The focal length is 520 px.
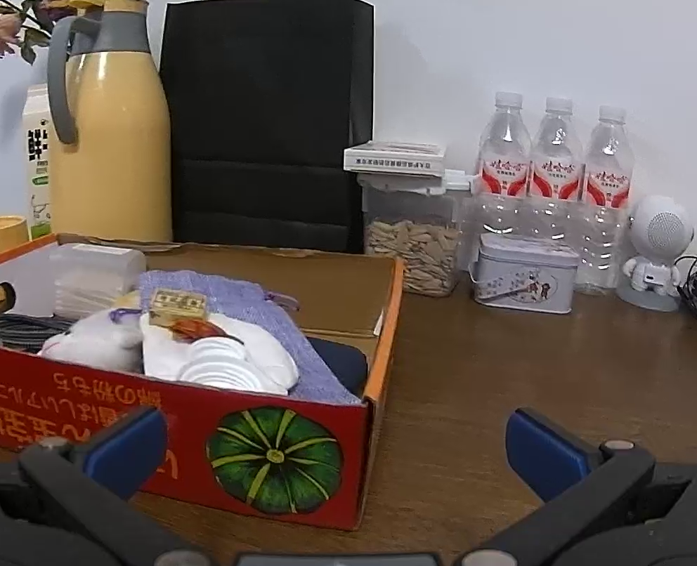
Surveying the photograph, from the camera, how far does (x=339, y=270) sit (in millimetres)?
409

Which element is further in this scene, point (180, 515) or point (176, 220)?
point (176, 220)

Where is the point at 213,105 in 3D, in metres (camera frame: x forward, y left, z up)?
(0.572, 0.156, 0.207)

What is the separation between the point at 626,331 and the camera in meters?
0.47

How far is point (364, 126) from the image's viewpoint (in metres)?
0.58

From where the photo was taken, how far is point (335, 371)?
1.030 feet

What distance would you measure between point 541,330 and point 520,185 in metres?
0.18

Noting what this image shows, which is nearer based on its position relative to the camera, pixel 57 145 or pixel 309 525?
pixel 309 525

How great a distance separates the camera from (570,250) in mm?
512

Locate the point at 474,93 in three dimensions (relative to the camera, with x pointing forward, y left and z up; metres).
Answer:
(0.596, -0.154, 0.231)

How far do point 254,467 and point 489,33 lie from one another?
1.858 feet

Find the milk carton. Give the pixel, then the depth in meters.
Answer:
(37, 164), 0.566 meters

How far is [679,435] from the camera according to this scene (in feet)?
0.95

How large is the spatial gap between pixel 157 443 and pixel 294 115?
18.89 inches

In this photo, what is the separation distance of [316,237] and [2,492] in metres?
0.51

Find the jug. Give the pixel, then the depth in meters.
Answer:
[113,126], 0.457 meters

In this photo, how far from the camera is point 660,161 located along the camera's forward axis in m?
0.56

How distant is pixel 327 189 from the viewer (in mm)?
550

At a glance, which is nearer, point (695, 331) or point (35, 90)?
point (695, 331)
